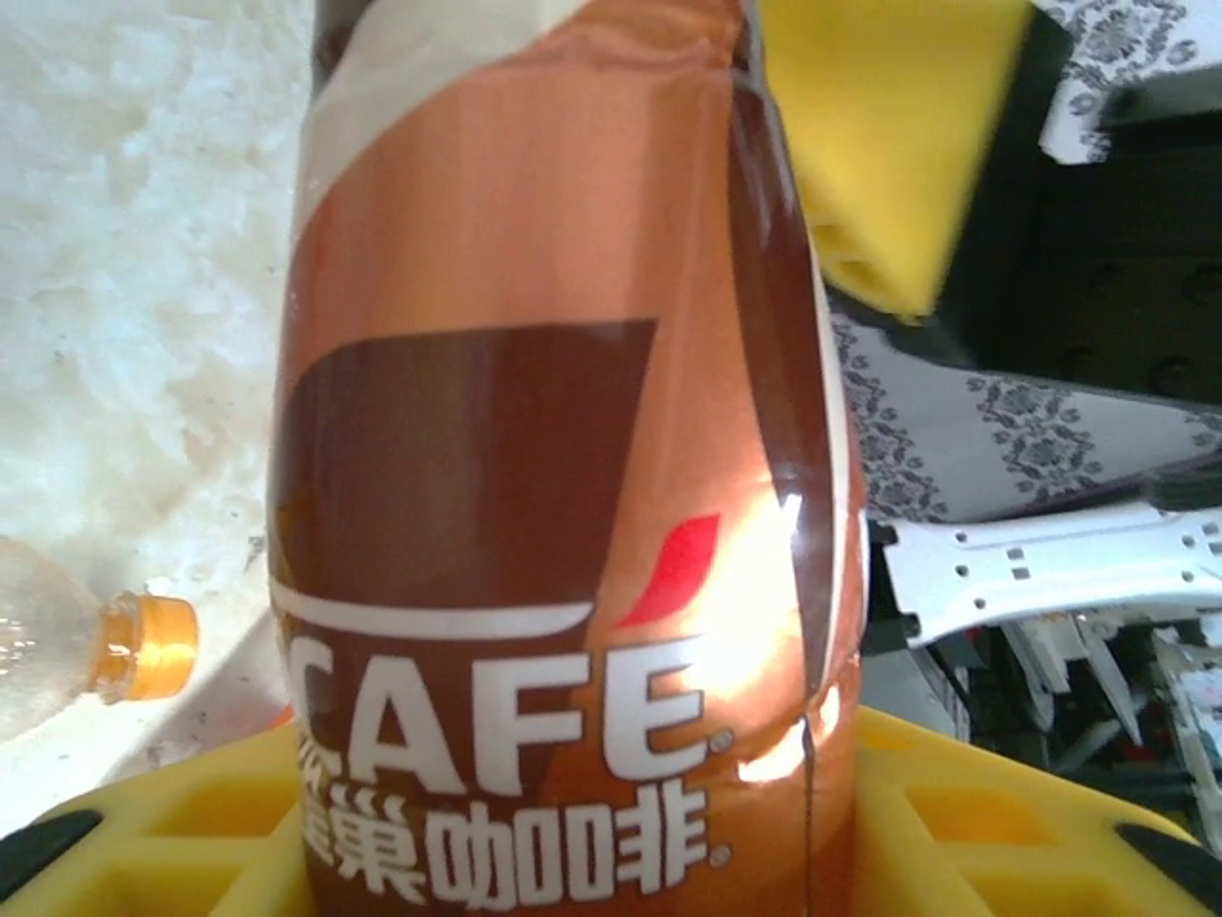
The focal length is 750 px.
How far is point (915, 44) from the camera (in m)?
0.123
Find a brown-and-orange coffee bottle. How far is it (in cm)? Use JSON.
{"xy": [556, 480], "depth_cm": 5.0}
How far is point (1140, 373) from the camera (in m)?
0.126
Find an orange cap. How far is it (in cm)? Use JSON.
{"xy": [144, 648], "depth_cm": 21.0}
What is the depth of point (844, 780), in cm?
6.4
